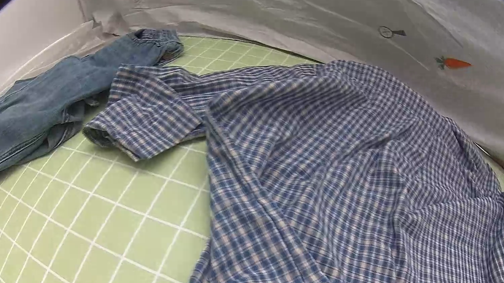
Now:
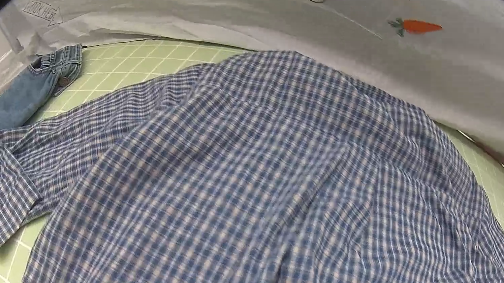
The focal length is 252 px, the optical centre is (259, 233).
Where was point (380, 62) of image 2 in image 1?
[425, 88]
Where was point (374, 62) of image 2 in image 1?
[421, 87]
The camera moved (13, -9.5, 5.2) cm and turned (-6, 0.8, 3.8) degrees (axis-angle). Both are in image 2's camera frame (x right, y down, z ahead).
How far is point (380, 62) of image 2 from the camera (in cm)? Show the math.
Match in image 1: (425, 88)
Lens distortion: too large to triangulate
Estimated depth ≈ 28.6 cm
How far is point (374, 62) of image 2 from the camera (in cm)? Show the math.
Match in image 1: (421, 87)
Lens distortion: too large to triangulate
Estimated depth ≈ 29.0 cm
